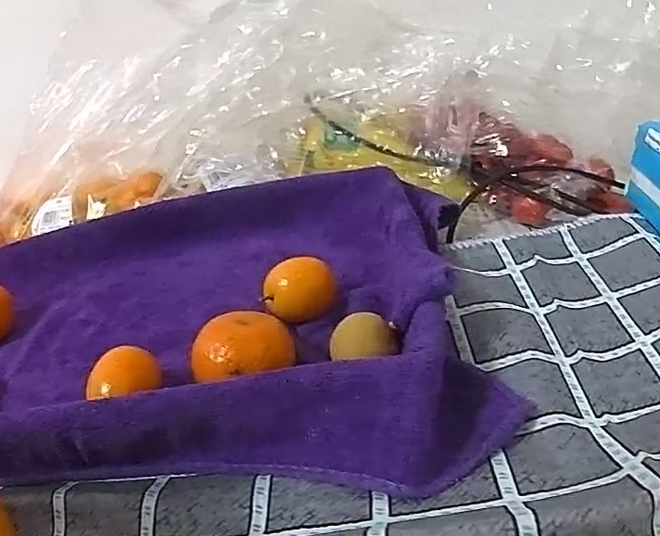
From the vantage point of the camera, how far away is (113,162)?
1.478 feet

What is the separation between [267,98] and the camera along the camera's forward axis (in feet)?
1.381

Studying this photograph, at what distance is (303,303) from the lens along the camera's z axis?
265 millimetres

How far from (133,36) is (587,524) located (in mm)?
455

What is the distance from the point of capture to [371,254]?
0.311 meters

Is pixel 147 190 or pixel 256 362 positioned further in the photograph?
pixel 147 190

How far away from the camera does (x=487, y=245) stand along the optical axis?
319 millimetres

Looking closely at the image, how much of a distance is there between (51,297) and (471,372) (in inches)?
11.35

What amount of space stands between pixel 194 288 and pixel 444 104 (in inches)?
7.90

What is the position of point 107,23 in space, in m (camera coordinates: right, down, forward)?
(-0.175, -0.205, 0.404)

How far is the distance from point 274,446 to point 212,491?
0.029m

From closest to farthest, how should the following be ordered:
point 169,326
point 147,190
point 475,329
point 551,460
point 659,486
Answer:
point 659,486
point 551,460
point 475,329
point 169,326
point 147,190

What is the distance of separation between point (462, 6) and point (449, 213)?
23.2cm

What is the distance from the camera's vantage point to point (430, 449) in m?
0.180

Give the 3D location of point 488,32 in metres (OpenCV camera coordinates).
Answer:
(0.124, -0.205, 0.441)

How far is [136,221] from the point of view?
1.241 feet

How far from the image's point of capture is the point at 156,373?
23.2 centimetres

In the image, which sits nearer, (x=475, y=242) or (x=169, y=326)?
(x=169, y=326)

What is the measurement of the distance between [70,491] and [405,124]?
0.991 ft

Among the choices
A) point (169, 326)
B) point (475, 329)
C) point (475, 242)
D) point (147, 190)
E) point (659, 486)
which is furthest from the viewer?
point (147, 190)

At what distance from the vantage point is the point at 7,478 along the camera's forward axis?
0.206 meters

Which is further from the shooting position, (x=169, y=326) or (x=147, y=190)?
(x=147, y=190)

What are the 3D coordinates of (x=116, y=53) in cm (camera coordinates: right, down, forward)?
(-17.5, -18.7, 42.9)
